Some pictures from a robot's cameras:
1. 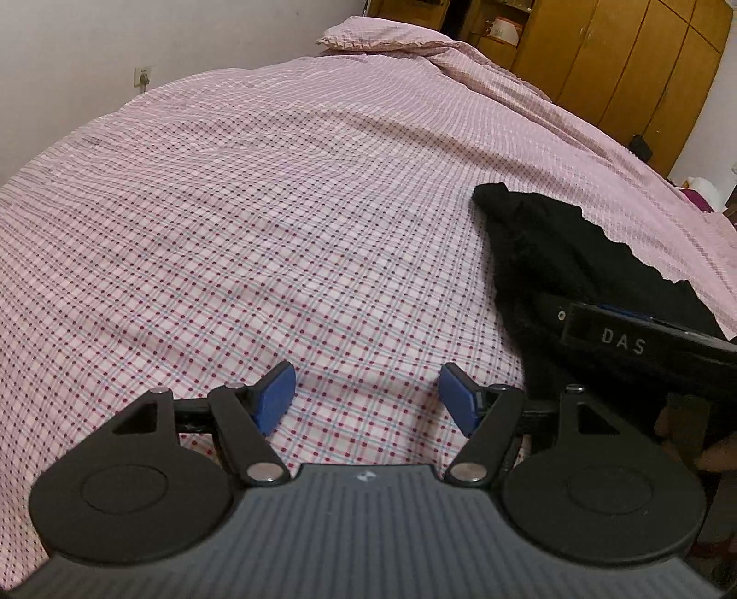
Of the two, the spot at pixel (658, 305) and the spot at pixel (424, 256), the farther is the spot at pixel (658, 305).
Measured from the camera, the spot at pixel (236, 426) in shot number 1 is 77 mm away.
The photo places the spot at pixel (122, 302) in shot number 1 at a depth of 153 mm.
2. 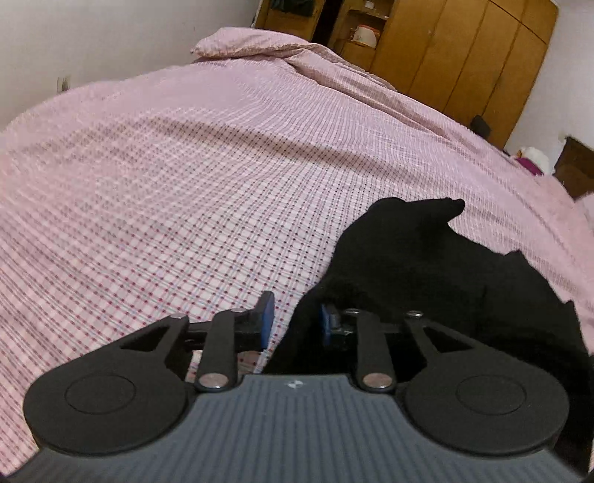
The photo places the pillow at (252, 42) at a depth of 775 mm.
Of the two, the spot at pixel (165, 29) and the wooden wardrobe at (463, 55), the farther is the wooden wardrobe at (463, 55).
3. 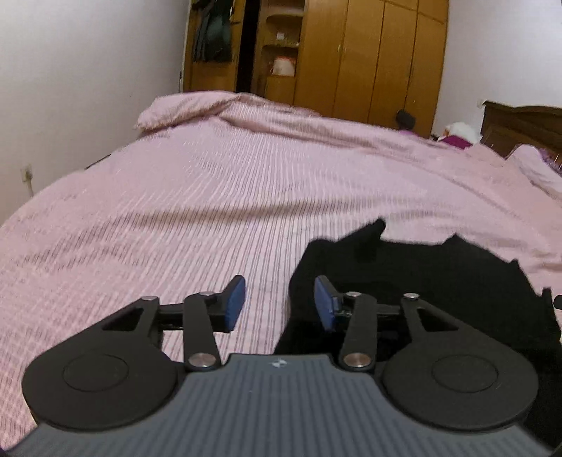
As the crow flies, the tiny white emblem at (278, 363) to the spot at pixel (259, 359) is 5 mm.
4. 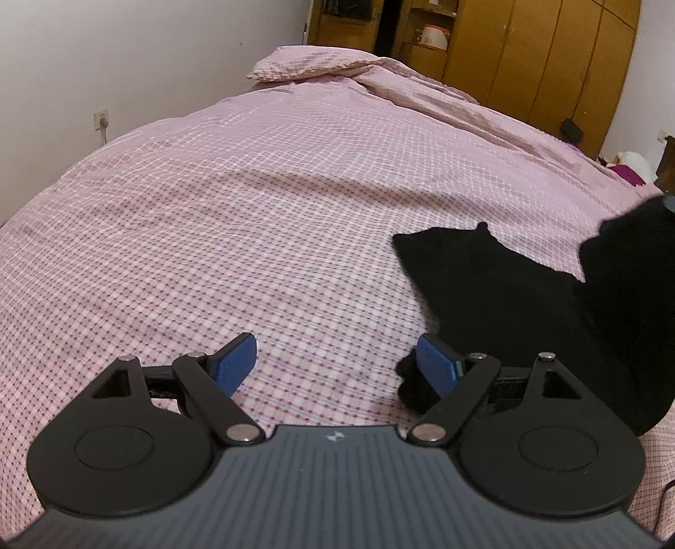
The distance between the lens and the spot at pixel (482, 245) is 339 mm.
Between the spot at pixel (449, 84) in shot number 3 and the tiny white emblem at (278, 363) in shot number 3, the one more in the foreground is the tiny white emblem at (278, 363) in shot number 3.
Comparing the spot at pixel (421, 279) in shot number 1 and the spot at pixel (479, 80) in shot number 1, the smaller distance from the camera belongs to the spot at pixel (421, 279) in shot number 1.
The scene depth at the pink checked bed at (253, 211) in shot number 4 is 318 mm.
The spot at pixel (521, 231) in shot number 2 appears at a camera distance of 414 mm.
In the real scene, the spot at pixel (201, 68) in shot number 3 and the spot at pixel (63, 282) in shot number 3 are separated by 3290 mm, point to point.
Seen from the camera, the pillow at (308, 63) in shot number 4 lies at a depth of 824 mm.
